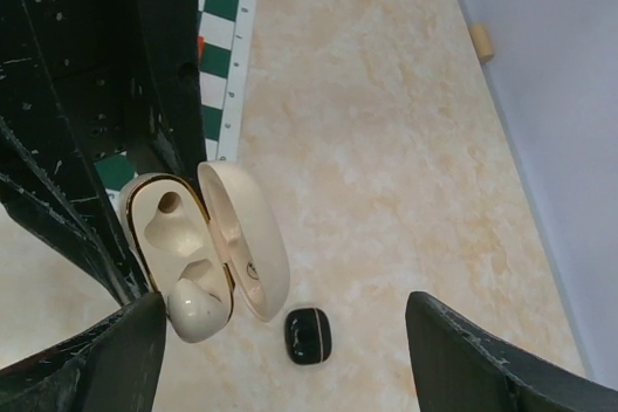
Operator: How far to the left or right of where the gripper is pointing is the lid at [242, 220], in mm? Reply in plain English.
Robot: With respect to the gripper tips, the lateral displacement of the lid at [242, 220] is 12 mm to the left.
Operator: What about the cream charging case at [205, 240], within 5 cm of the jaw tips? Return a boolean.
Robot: true
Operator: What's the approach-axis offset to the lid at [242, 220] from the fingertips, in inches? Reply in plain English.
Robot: Moving straight along its axis, the tool tip reaches the level of the lid at [242, 220] after 0.6 in.
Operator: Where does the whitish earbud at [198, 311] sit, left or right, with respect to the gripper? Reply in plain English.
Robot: Relative to my fingers, the whitish earbud at [198, 311] is on my left.
